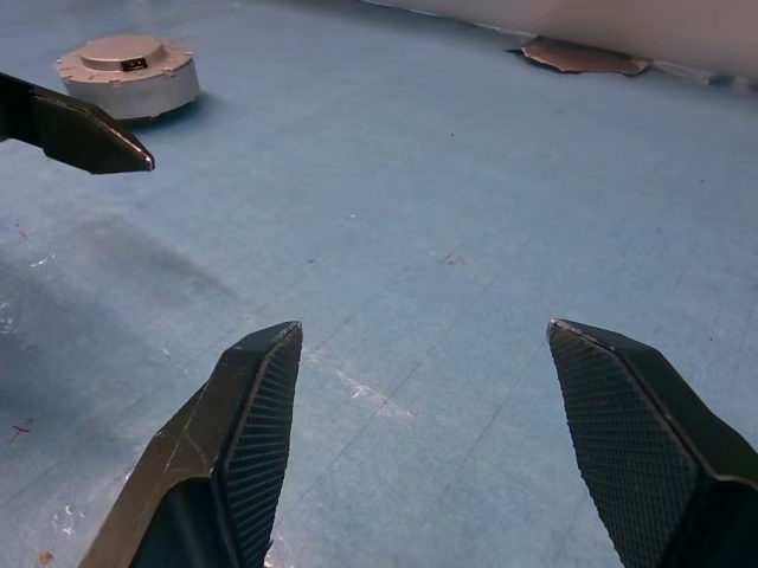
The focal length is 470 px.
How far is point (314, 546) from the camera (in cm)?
14.4
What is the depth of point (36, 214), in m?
0.26
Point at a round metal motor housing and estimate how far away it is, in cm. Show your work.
Location: (133, 76)
Edge pixels: (65, 86), (194, 68)
Apparent span = sqrt((194 - 65)**2 + (86 - 68)**2) = 130 px
Actual span ~ 8.8 cm
Distance = focal length * actual span / apparent span = 470 * 8.8 / 130 = 31.8 cm
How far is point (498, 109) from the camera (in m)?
0.37
